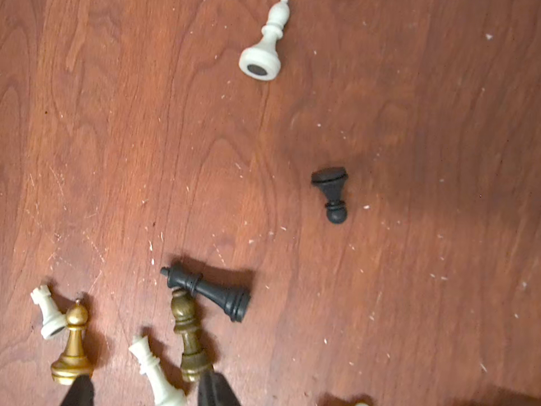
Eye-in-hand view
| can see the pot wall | 0 |
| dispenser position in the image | dispenser not found |
